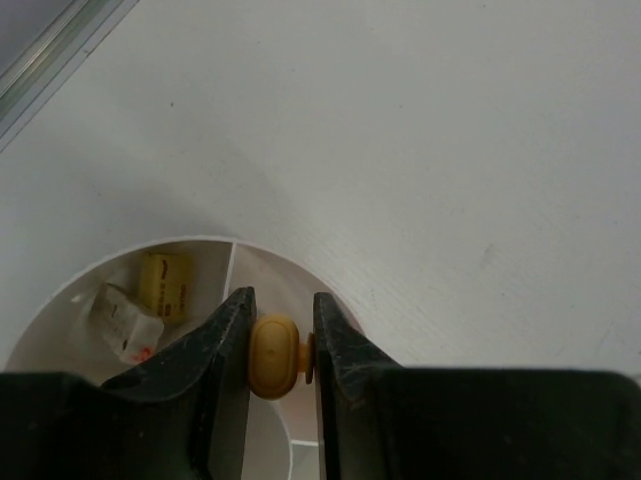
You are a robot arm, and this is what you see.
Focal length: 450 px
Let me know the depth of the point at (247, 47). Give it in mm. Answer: Approx. 261 millimeters.
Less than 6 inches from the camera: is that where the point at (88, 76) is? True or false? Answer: False.
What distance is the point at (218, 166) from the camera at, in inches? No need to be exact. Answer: Approx. 10 inches.
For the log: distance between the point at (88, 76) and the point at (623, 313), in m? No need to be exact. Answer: Approx. 0.38 meters.
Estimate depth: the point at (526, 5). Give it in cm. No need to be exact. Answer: Approx. 30 centimeters.
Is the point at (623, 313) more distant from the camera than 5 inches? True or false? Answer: True.
